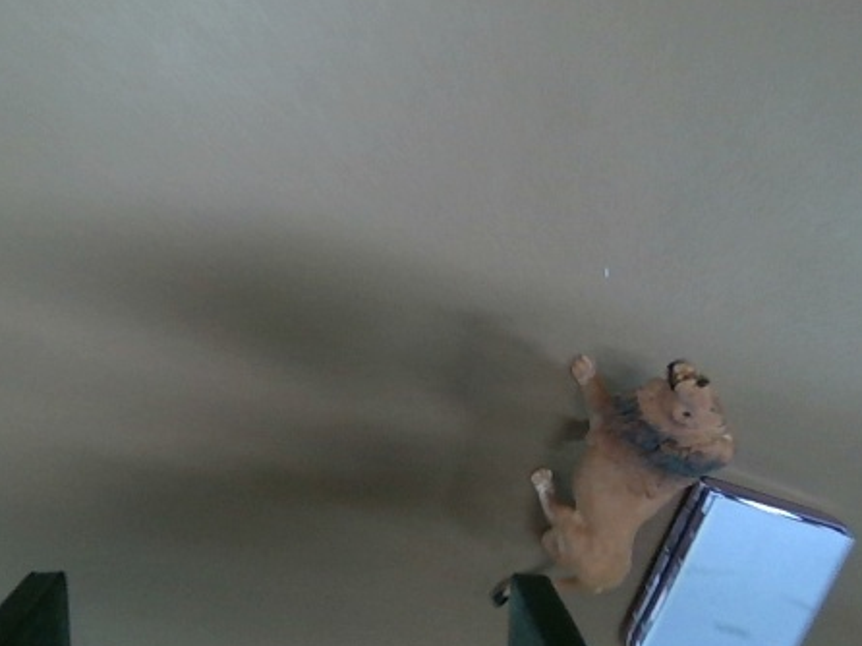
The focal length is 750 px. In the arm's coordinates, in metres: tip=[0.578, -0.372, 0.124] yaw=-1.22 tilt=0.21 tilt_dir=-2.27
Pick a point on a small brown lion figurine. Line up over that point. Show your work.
Small brown lion figurine: at (623, 484)
Spot straight below the gripper: (275, 382)
Offset right in the picture ~ 0.116 m
Offset up in the picture ~ -0.026 m
Picture right, in the arm's axes = (cos(yaw), sin(yaw)) = (cos(-1.22), sin(-1.22)) = (0.344, -0.939)
Picture up, in the arm's axes = (-sin(yaw), cos(yaw)) = (0.939, 0.344)
Move = offset right * picture right + offset up * picture up = 0.116 * (0.344, -0.939) + (-0.026) * (0.939, 0.344) = (0.015, -0.118) m
Target = tip + move = (0.578, -0.372) + (0.015, -0.118) = (0.593, -0.490) m
Length of the move = sqrt(0.015**2 + (-0.118)**2) = 0.119 m
Already lined up (within 0.02 m)? 0.119 >= 0.02, so no
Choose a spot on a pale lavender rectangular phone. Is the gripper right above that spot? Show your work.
Pale lavender rectangular phone: at (739, 592)
Spot straight below the gripper: (275, 382)
Offset right in the picture ~ 0.191 m
Offset up in the picture ~ -0.101 m
Picture right, in the arm's axes = (cos(yaw), sin(yaw)) = (cos(-1.22), sin(-1.22)) = (0.344, -0.939)
Picture up, in the arm's axes = (-sin(yaw), cos(yaw)) = (0.939, 0.344)
Move = offset right * picture right + offset up * picture up = 0.191 * (0.344, -0.939) + (-0.101) * (0.939, 0.344) = (-0.029, -0.214) m
Target = tip + move = (0.578, -0.372) + (-0.029, -0.214) = (0.549, -0.586) m
Length of the move = sqrt((-0.029)**2 + (-0.214)**2) = 0.216 m
Lined up (within 0.02 m)? 0.216 >= 0.02, so no
